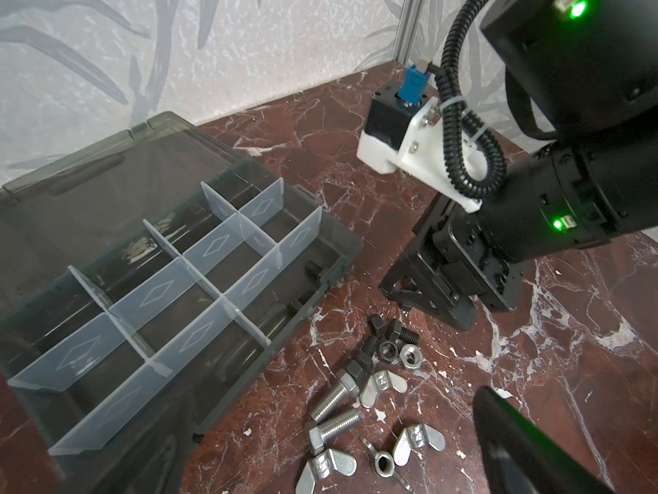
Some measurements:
[INFO] more distant: the surface at (415,90) or the surface at (277,57): The surface at (277,57).
[INFO] more distant: the surface at (464,256) or the surface at (517,374): The surface at (517,374).
[INFO] camera-to-surface at (456,272) distance: 6.8 inches.
